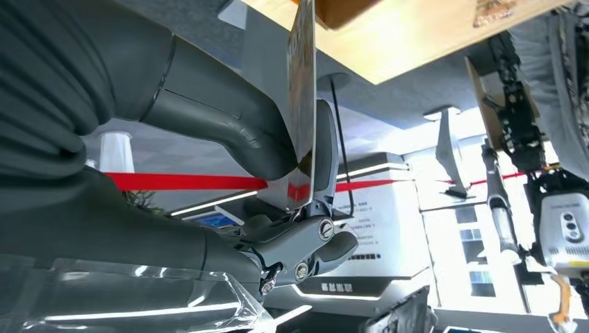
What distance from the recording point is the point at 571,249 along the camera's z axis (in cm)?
136.1

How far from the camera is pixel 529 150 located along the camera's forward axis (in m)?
1.493

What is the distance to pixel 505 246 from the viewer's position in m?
1.610

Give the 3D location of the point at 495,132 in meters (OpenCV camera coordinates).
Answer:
(1.348, -0.251, 1.983)

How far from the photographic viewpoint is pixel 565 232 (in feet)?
4.529

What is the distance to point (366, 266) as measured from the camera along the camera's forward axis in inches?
216.46

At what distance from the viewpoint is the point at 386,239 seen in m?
5.283

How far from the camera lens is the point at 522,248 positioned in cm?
160.3

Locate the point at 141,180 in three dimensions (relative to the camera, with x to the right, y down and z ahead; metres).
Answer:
(-0.443, 0.032, 0.866)

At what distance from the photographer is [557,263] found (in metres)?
1.398

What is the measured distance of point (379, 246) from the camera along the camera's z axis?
5.359 metres

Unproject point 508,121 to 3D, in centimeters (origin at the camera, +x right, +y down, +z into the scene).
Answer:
(118.3, -26.5, 163.7)
